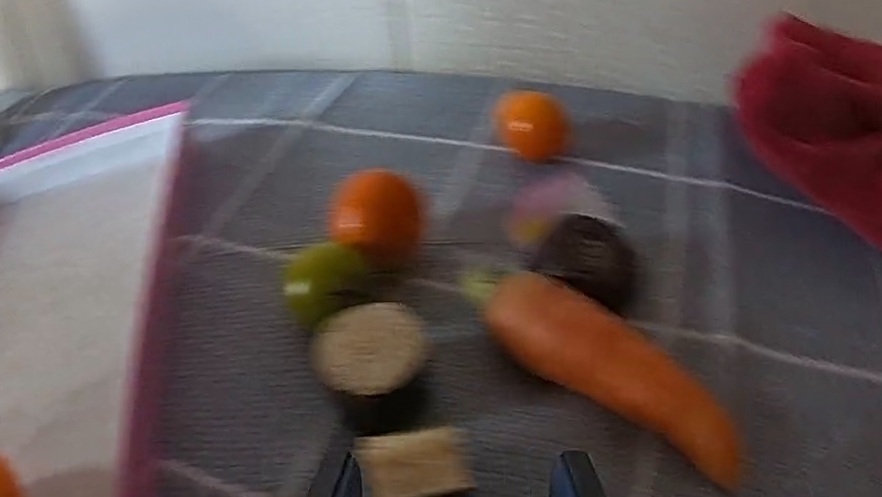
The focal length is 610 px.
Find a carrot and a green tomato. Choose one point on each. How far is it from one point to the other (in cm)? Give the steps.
Carrot: pixel (547, 324), depth ≈ 19.2 cm
Green tomato: pixel (326, 275), depth ≈ 20.9 cm
Offset in the image plane ≈ 7.6 cm
Depth offset = 20.9 − 19.2 = 1.7 cm
Total distance = √(offset in the image plane² + depth offset²) = √(7.6² + 1.7²) = 7.8 cm
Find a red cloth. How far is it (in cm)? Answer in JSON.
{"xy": [835, 113], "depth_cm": 22.6}
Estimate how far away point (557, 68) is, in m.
0.361
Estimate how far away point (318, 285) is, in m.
0.208
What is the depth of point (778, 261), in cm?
24.1
